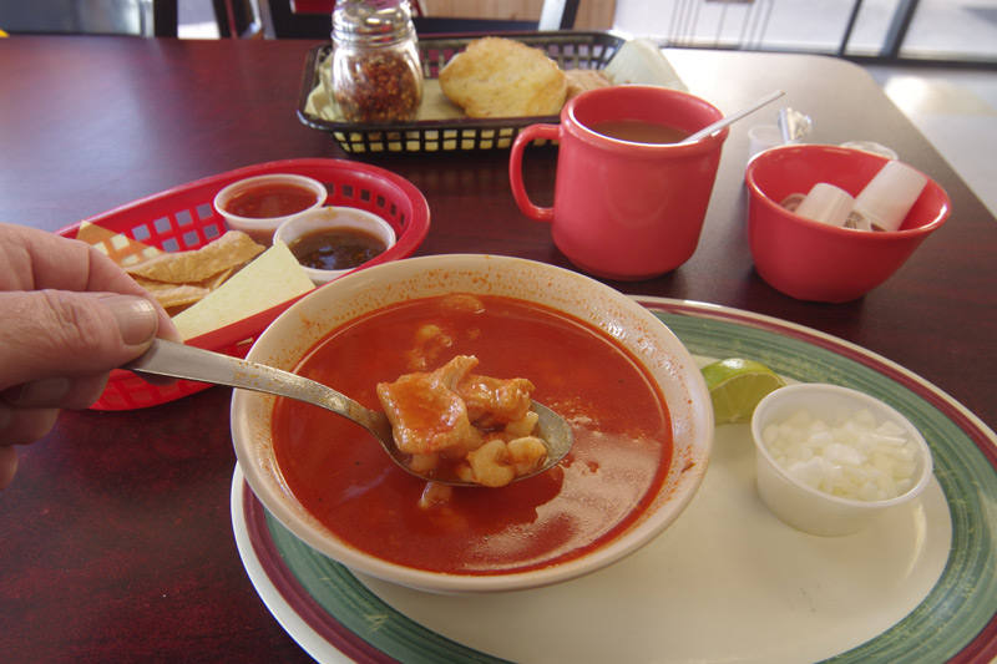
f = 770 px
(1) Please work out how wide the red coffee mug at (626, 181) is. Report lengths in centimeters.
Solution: The red coffee mug at (626, 181) has a width of 9.6 centimeters.
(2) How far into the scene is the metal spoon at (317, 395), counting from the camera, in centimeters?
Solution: Measured from the camera, the metal spoon at (317, 395) is 25.8 centimeters away.
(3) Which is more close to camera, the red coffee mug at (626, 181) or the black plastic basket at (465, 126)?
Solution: The nearer to the camera, of the red coffee mug at (626, 181) and the black plastic basket at (465, 126), is the red coffee mug.
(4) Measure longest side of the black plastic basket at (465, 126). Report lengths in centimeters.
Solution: The longest measurement of the black plastic basket at (465, 126) is around 21.6 centimeters.
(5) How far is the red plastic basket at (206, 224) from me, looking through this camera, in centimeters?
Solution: Relative to the camera, the red plastic basket at (206, 224) sits at a depth of 43.3 centimeters.
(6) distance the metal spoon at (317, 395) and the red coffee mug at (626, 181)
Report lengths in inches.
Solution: The estimated distance from the red coffee mug at (626, 181) to the metal spoon at (317, 395) is 7.0 inches.
